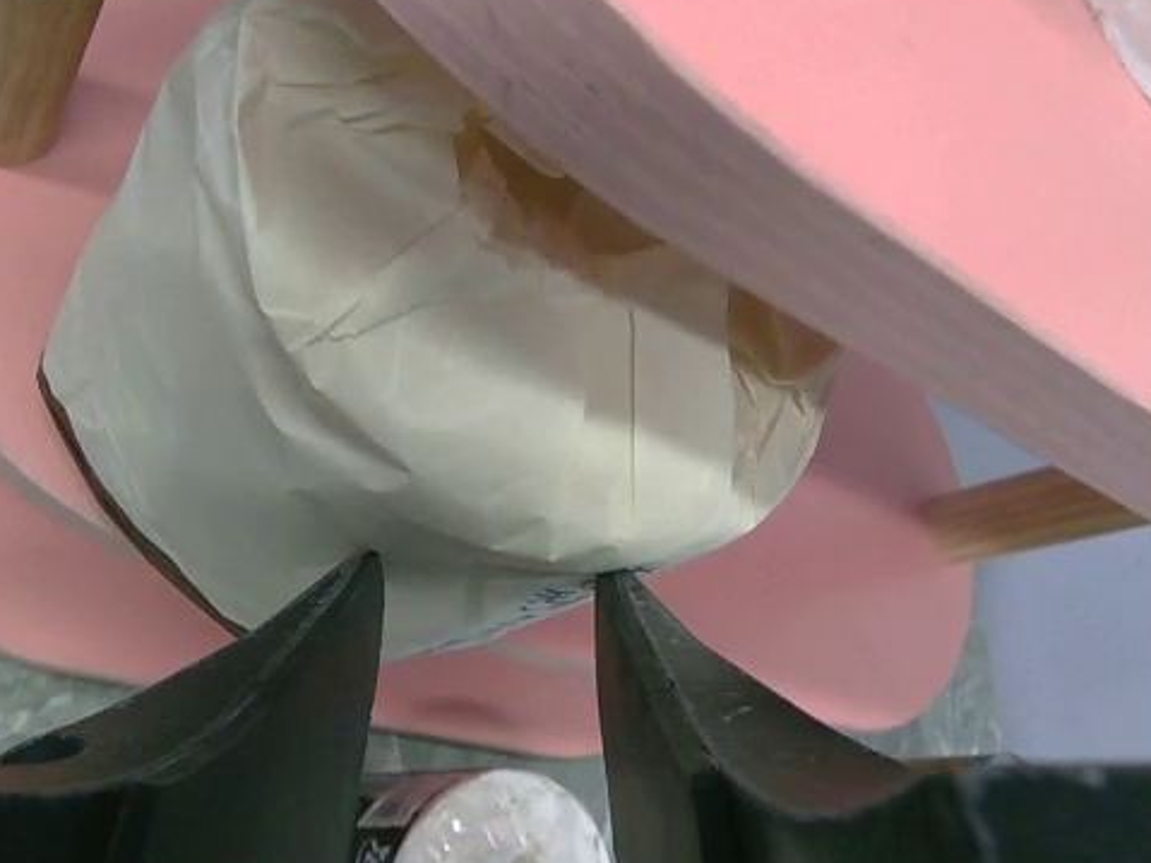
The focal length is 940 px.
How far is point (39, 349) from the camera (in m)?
0.199
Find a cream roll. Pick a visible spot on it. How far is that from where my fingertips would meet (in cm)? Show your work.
Where the fingertips would meet: pixel (485, 584), depth ≈ 14.9 cm
Cream roll: pixel (433, 371), depth ≈ 12.1 cm
Forward = object depth - fingertip depth = 12.1 - 14.9 = -2.8 cm
Right of the fingertips ≈ -0.6 cm
Down from the fingertips ≈ -3.1 cm
Total distance = √(forward² + right² + down²) = √((-2.8)² + (-0.6)² + (-3.1)²) = 4.2 cm
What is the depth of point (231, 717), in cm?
8.4
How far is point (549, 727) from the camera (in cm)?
44.9
